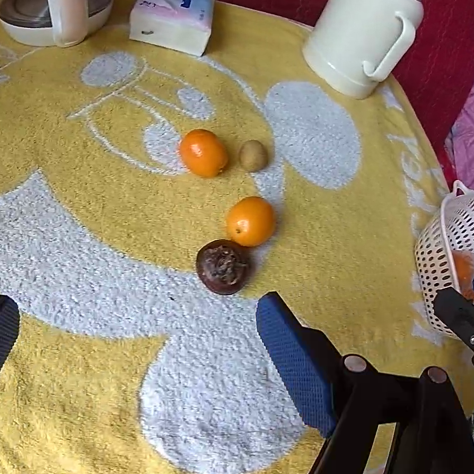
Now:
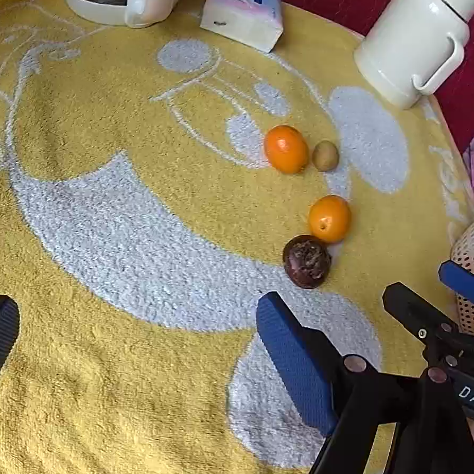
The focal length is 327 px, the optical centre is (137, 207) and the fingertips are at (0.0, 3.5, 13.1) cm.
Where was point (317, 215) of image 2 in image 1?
[233, 219]
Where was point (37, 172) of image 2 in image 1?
out of view
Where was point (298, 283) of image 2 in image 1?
[213, 290]
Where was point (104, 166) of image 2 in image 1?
[22, 184]
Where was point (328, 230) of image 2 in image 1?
[246, 234]
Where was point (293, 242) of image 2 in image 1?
[206, 247]
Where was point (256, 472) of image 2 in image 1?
out of view
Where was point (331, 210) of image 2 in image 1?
[248, 213]
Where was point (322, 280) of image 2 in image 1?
[241, 285]
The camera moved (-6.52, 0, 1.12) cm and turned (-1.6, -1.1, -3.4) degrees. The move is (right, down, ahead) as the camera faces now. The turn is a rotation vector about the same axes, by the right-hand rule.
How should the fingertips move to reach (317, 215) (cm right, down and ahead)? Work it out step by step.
Match in image 1: (233, 219)
Lens distortion: too large to triangulate
Depth ≈ 22.9 cm
Right of the camera ≈ 14.1 cm
Down from the camera ≈ 0.7 cm
Offset = (right, down, depth) − fingertips = (14.1, 0.7, 22.9) − (0.0, 3.5, 13.1) = (14.1, -2.8, 9.8) cm
Between the fingers? no
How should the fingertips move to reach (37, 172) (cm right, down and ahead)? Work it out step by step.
Match in image 1: out of view, so can't triangulate
Depth ≈ 24.2 cm
Right of the camera ≈ -7.7 cm
Down from the camera ≈ -2.7 cm
Offset = (right, down, depth) − fingertips = (-7.7, -2.7, 24.2) − (0.0, 3.5, 13.1) = (-7.7, -6.2, 11.1) cm
Between the fingers? no
